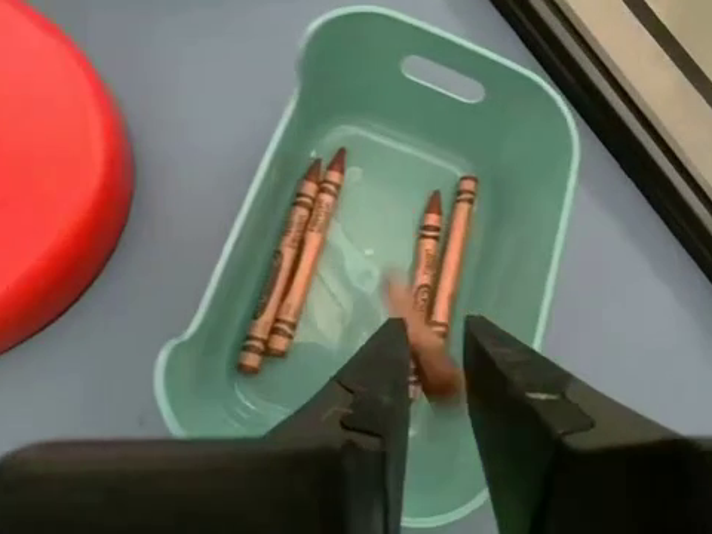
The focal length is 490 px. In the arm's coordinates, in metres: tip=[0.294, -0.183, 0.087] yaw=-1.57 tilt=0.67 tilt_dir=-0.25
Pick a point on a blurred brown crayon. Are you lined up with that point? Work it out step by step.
Blurred brown crayon: at (419, 334)
Spot straight below the gripper: (372, 373)
Gap right in the image ~ 0.018 m
Gap up in the image ~ 0.015 m
Image right, in the arm's axes = (cos(yaw), sin(yaw)) = (cos(-1.57), sin(-1.57)) = (0.001, -1.000)
Image up, in the arm's axes = (-sin(yaw), cos(yaw)) = (1.000, 0.001)
Move = gap right * image right + gap up * image up = 0.018 * (0.001, -1.000) + 0.015 * (1.000, 0.001) = (0.015, -0.018) m
Goal = tip + move = (0.294, -0.183) + (0.015, -0.018) = (0.309, -0.201) m
Distance to move = sqrt(0.015**2 + (-0.018)**2) = 0.023 m
Lined up (within 0.02 m)? 0.023 >= 0.02, so no
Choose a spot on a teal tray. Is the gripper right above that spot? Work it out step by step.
Teal tray: at (537, 149)
Spot straight below the gripper: (372, 373)
Gap right in the image ~ 0.056 m
Gap up in the image ~ 0.082 m
Image right, in the arm's axes = (cos(yaw), sin(yaw)) = (cos(-1.57), sin(-1.57)) = (0.001, -1.000)
Image up, in the arm's axes = (-sin(yaw), cos(yaw)) = (1.000, 0.001)
Move = gap right * image right + gap up * image up = 0.056 * (0.001, -1.000) + 0.082 * (1.000, 0.001) = (0.082, -0.056) m
Goal = tip + move = (0.294, -0.183) + (0.082, -0.056) = (0.376, -0.239) m
Distance to move = sqrt(0.082**2 + (-0.056)**2) = 0.099 m
Lined up (within 0.02 m)? 0.099 >= 0.02, so no
